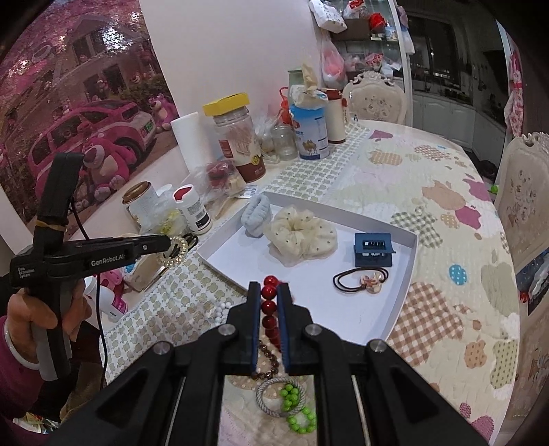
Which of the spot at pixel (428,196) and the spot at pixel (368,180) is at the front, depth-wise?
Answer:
the spot at pixel (428,196)
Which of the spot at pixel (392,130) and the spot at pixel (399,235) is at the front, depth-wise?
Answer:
the spot at pixel (399,235)
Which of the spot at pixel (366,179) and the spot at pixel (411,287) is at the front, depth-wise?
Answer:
the spot at pixel (411,287)
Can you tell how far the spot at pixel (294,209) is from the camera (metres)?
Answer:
~0.396 meters
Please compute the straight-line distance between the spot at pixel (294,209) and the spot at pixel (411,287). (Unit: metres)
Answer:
~0.251 meters
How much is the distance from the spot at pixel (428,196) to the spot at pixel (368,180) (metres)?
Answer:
~0.160 meters
